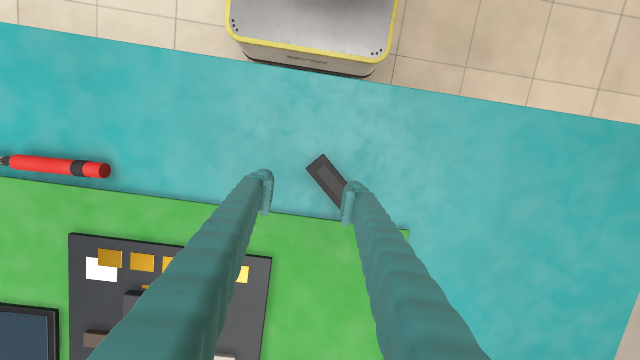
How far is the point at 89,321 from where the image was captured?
403 mm

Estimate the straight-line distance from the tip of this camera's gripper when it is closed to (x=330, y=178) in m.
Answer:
0.09

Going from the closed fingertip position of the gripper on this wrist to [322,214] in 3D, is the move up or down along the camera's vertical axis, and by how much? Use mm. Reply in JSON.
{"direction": "down", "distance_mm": 35}

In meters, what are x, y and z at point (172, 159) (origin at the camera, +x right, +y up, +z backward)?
(-0.217, 0.030, -0.381)

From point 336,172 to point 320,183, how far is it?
29 mm

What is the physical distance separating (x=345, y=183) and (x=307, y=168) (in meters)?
0.06

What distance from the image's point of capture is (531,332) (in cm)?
44.6

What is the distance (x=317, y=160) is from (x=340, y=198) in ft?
0.22

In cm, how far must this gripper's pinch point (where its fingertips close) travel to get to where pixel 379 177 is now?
14.1

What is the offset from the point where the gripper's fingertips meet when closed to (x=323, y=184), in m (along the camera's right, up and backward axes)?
(0.019, 0.012, -0.081)

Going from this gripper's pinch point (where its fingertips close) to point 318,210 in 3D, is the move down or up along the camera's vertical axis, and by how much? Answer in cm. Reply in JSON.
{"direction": "down", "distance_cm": 2.8}

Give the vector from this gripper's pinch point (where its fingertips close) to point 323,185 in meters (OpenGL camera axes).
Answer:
(0.019, 0.011, -0.081)

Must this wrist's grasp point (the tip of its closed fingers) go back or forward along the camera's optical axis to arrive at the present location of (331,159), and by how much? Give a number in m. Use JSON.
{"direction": "forward", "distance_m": 0.085}

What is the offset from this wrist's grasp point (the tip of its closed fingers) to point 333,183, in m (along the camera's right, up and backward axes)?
(0.034, 0.014, -0.082)

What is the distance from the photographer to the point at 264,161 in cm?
38.5

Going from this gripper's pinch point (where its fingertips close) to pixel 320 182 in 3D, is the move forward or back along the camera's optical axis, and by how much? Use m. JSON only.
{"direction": "forward", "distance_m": 0.080}

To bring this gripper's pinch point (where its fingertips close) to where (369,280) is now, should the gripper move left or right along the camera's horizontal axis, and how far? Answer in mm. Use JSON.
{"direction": "right", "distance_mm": 42}

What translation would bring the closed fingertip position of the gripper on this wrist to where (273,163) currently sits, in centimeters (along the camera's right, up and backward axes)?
(-5.5, 4.3, -8.4)

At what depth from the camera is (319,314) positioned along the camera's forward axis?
420 mm

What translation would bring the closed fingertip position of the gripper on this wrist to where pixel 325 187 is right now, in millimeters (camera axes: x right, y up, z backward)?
(22, 8, -82)
